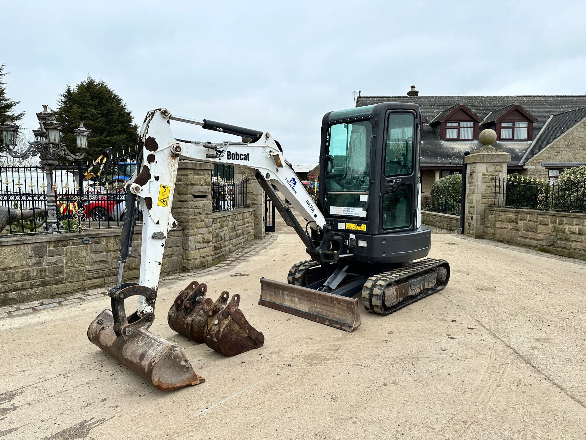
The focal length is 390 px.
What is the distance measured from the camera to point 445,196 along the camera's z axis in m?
17.0

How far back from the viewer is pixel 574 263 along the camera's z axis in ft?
28.7

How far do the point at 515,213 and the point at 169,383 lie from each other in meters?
11.0

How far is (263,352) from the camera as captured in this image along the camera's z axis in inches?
167

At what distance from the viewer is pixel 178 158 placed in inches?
151

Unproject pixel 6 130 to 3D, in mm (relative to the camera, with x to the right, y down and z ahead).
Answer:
(-5272, -1643, 7125)

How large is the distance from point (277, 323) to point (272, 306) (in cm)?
59

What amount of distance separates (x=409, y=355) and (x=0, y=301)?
5.99 m

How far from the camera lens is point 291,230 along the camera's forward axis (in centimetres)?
1623

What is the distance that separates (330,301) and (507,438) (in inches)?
99.9

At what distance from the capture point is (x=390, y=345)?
173 inches

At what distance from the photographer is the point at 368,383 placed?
11.7 ft

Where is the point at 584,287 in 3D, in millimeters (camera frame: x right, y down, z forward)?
(5089, 1176, 6762)

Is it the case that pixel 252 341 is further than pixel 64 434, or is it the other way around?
pixel 252 341

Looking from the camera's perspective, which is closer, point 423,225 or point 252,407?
point 252,407

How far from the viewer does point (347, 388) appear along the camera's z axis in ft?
11.4

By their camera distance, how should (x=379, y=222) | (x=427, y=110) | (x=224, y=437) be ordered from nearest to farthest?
(x=224, y=437), (x=379, y=222), (x=427, y=110)

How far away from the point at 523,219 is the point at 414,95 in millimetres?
24751

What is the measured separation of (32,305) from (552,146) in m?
25.9

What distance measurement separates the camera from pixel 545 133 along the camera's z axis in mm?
25000

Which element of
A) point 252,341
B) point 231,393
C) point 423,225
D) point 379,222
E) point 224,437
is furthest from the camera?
point 423,225

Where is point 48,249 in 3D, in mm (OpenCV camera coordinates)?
(-4014, 479, 6359)

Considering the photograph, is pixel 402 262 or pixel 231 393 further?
pixel 402 262
